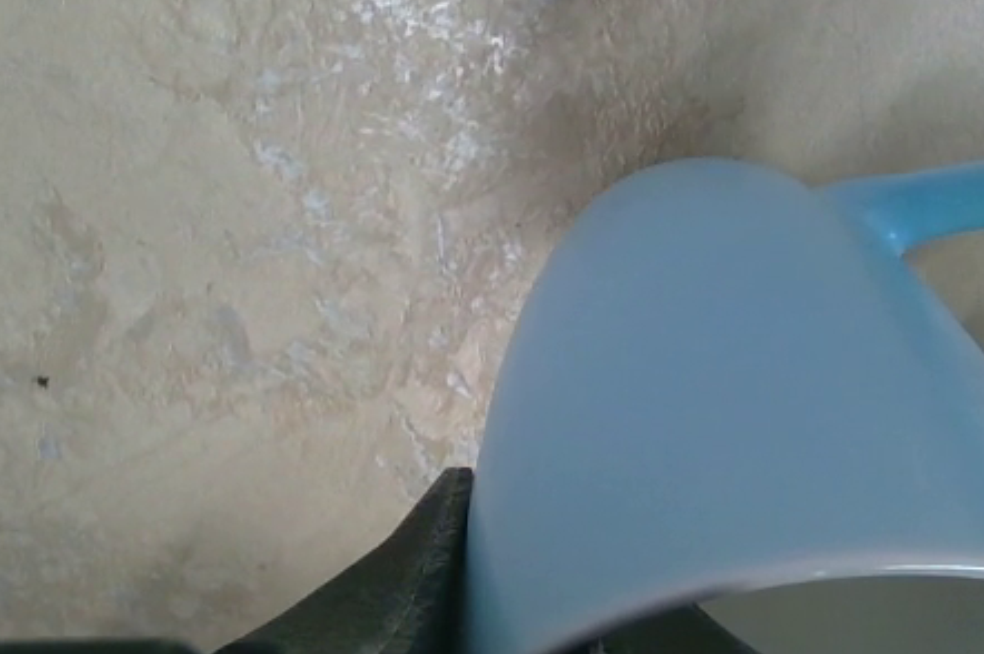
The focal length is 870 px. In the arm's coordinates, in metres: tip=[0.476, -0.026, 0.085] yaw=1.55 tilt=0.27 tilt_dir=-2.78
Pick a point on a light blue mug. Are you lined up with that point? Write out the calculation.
Light blue mug: pixel (746, 423)
Spot straight below the gripper: (559, 289)
Gap right in the picture ≈ 0.030 m
Gap up in the picture ≈ 0.047 m, ignoring height (the point only appears below the landing spot because of the viewpoint)
Picture right, in the arm's axes = (cos(yaw), sin(yaw)) = (cos(1.55), sin(1.55)) = (0.021, 1.000)
Picture up, in the arm's axes = (-sin(yaw), cos(yaw)) = (-1.000, 0.021)
Move = gap right · picture right + gap up · picture up = 0.030 · (0.021, 1.000) + 0.047 · (-1.000, 0.021) = (-0.046, 0.031) m
Target = tip + move = (0.476, -0.026) + (-0.046, 0.031) = (0.430, 0.005) m
Distance to move = √((-0.046)² + 0.031²) = 0.055 m
Lined up (within 0.02 m)? 0.055 ≥ 0.02, so no
